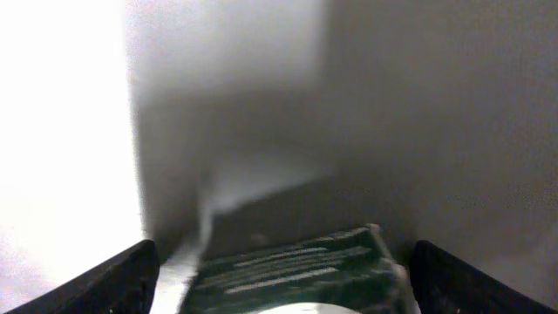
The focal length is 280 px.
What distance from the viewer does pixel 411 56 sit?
0.078 metres

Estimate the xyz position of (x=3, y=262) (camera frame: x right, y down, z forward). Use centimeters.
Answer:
(-9.3, 3.5, 9.4)

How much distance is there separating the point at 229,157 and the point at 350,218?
0.043 meters

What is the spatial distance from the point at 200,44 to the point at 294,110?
0.031 metres

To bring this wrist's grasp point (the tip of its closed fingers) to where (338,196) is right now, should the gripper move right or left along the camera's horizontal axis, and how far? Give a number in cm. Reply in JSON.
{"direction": "right", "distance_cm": 1.9}

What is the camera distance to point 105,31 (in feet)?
0.245

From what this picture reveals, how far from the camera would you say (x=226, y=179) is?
3.42 inches

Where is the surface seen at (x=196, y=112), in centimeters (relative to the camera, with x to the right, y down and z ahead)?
(-2.4, -1.3, 8.1)

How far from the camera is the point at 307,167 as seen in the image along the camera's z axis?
0.086 m

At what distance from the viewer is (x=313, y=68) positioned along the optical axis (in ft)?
0.256

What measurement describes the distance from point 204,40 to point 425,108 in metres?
0.065

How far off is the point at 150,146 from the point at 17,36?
0.143 ft

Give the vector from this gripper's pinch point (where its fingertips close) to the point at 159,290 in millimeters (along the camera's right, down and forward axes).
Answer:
(-41, 13, 3)

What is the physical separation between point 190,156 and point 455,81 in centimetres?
8.0

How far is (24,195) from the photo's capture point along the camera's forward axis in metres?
0.087

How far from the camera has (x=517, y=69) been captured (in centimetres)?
7.9

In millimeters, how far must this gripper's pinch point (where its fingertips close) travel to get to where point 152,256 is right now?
43

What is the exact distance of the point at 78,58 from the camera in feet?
0.250

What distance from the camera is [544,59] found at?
0.258 feet

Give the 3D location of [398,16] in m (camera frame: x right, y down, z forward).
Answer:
(0.031, -0.038, 0.075)

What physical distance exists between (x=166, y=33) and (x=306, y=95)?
4.1 cm
